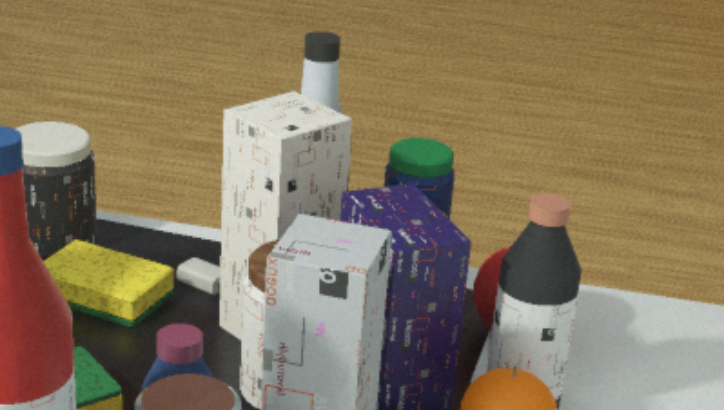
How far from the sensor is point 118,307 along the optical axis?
3.745 feet

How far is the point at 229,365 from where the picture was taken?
3.619ft

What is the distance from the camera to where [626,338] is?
1.186 metres

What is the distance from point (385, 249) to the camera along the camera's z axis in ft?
2.968

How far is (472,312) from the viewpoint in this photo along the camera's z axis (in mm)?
1207

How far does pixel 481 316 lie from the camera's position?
1.156m

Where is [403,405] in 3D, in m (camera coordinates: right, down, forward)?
(0.032, 0.154, 1.035)

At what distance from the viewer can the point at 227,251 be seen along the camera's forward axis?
111.8cm

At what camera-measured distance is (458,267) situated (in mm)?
997

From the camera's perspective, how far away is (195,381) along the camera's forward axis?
2.824ft

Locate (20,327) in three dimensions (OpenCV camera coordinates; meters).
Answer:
(-0.192, 0.069, 0.764)
